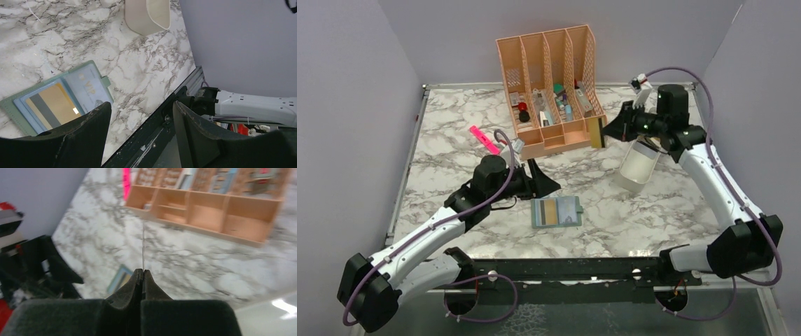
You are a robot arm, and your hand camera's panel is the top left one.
Operator: does the striped gold card at (52, 105) fall within 43 cm of gripper tips
Robot: Yes.
Operator: Sideways distance, fingertips to the pale VIP card at (85, 86)? Give it in centimetres. Reply in plain English.
Robot: Just about 11.2 cm to the left.
Operator: If the hand keeps moving straight where it points, how far until the fingertips are level with the pale VIP card at (85, 86)? Give it in centimetres. Reply in plain English.
Robot: Approx. 10.2 cm.
